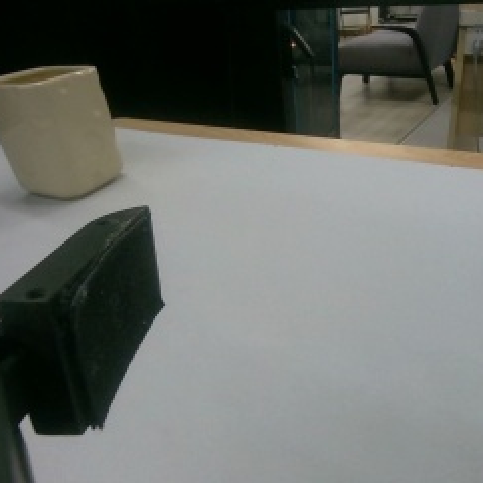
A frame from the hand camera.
[INFO] grip width for the cup: 10.1 cm
[INFO] the cup distance from lens: 37.8 cm
